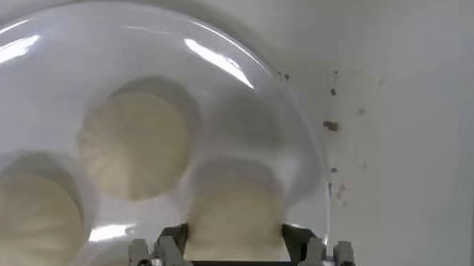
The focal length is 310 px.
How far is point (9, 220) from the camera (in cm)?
20.5
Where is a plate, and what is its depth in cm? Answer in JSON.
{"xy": [6, 101], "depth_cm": 22.4}
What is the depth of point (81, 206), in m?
0.239
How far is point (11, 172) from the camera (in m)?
0.228
